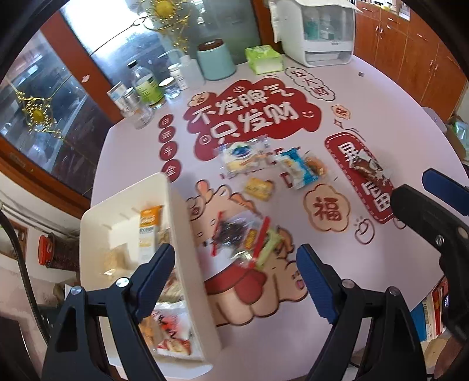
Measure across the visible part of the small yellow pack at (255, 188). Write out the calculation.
Physical size ≈ 5.0 cm
Edges: (244, 186), (273, 192)
Size in the image = sqrt((273 - 244)^2 + (192 - 186)^2) = 30 px
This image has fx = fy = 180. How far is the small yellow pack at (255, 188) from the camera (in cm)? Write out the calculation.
Distance = focal length * physical size / size in the image = 180 * 5.0 / 30 = 30.0 cm
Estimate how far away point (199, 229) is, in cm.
30.7
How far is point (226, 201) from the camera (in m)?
0.32
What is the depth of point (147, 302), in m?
0.07
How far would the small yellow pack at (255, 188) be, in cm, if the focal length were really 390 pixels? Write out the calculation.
Distance = focal length * physical size / size in the image = 390 * 5.0 / 30 = 65.0 cm
